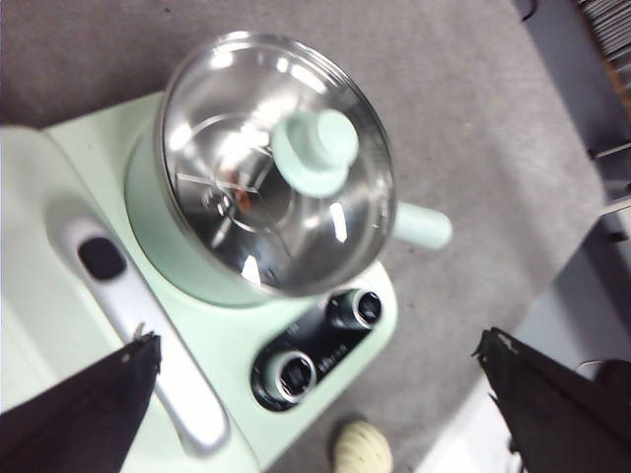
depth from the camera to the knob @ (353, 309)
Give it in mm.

353 mm

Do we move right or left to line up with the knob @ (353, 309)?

Right

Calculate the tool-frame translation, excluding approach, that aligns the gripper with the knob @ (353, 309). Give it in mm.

Right: 23 mm, then down: 106 mm

